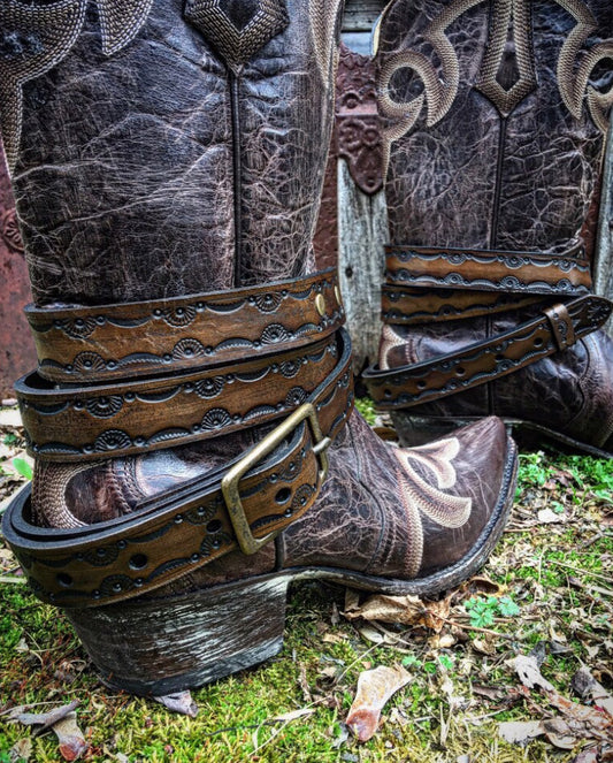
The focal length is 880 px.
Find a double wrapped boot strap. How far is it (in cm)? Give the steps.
Position in the image: (465, 299)
Edges: (364, 373), (605, 299)
Apparent size = sqrt((605 - 364)**2 + (373 - 299)**2) = 252 px
Actual size ~ 15.2 cm
Depth = focal length * actual size / apparent size = 880 * 15.2 / 252 = 53.1 cm
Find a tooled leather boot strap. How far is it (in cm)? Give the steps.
Position in the image: (188, 367)
Edges: (20, 406), (342, 323)
Apparent size = sqrt((342 - 20)**2 + (406 - 323)**2) = 333 px
Actual size ~ 12.2 cm
Depth = focal length * actual size / apparent size = 880 * 12.2 / 333 = 32.2 cm
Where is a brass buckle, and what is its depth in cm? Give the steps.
Position in the image: (257, 457)
Edges: (234, 527), (313, 405)
Apparent size = sqrt((313 - 234)**2 + (527 - 405)**2) = 145 px
Actual size ~ 5.5 cm
Depth = focal length * actual size / apparent size = 880 * 5.5 / 145 = 33.4 cm
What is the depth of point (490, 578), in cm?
43.6
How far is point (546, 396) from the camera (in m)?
0.547
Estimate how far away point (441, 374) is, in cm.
53.6
